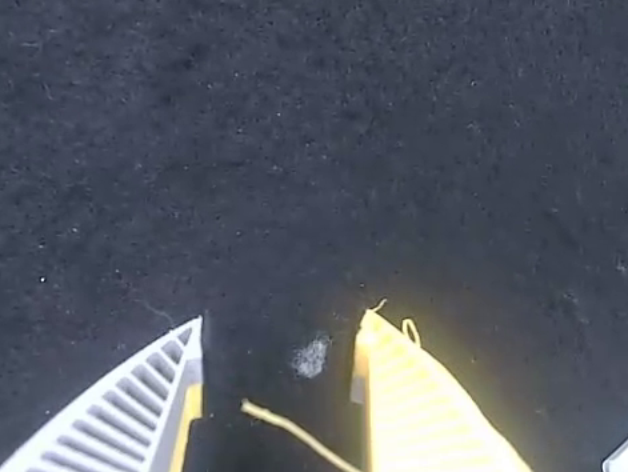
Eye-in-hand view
How far off is the surface at (464, 315) from whoever took this picture in m? Number only.
0.198

Does the camera see the surface at (123, 86) from a shorter distance than the surface at (618, 440)? (Y/N)
Y

what is distance of the surface at (175, 191) to the camera
Give it in m. Number only.
0.164

delta depth the surface at (216, 342) vs the surface at (418, 448) in m? Number only.
0.067

